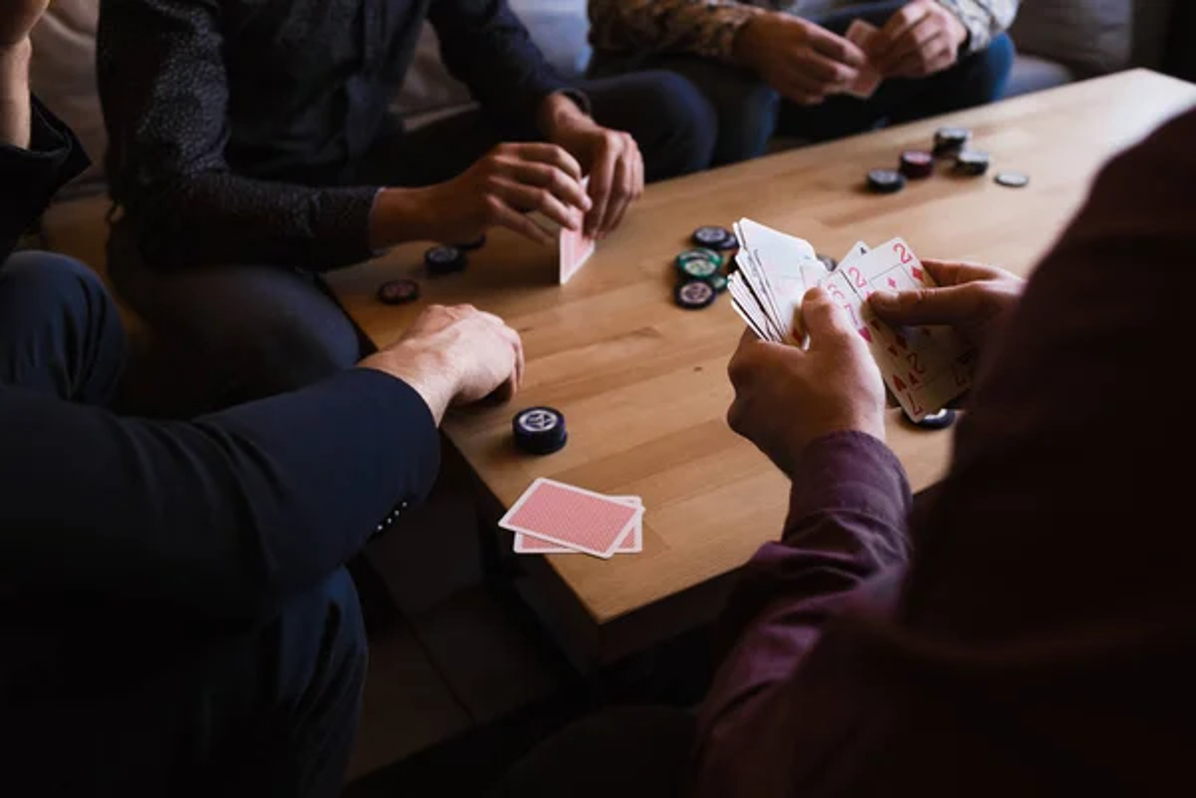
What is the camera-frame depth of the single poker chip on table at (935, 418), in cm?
121.1
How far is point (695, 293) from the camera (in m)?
1.488
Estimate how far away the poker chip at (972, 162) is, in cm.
183.7
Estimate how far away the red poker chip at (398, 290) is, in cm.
153.2
